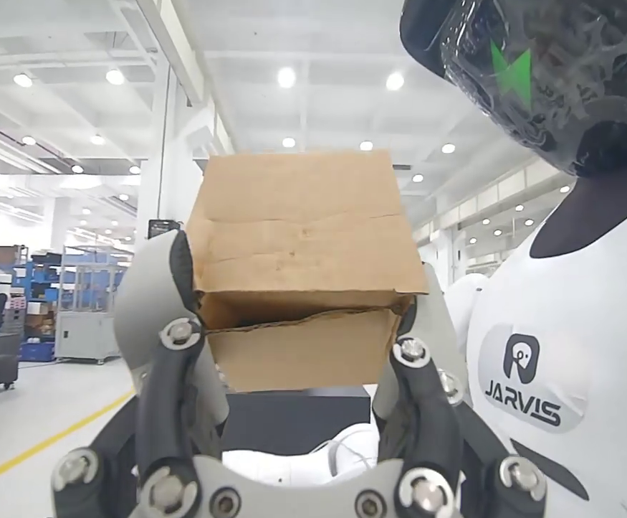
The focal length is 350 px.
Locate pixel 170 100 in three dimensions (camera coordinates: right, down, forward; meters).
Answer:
(-2.669, -2.977, 6.282)

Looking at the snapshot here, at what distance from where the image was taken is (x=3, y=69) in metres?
5.370

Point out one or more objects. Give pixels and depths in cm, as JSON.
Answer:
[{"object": "carton", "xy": [302, 256], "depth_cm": 11.3}]

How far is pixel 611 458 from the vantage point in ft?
0.533

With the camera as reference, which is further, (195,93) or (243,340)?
(195,93)

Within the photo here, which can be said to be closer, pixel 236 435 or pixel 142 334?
pixel 142 334

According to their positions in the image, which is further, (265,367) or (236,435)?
(236,435)

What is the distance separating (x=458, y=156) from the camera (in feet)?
28.053

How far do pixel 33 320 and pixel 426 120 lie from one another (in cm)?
888.2

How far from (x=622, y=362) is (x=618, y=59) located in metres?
0.182

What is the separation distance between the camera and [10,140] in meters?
6.577

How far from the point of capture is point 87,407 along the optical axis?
344.1cm

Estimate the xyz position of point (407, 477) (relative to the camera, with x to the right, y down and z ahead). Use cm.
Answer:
(1.7, 4.0, 6.1)

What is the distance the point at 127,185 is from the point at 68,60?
9.046ft

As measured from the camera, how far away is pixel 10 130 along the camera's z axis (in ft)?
21.255

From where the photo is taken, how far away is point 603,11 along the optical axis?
0.645 feet

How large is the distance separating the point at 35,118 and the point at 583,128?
29.370ft

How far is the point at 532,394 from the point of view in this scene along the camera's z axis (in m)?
0.213
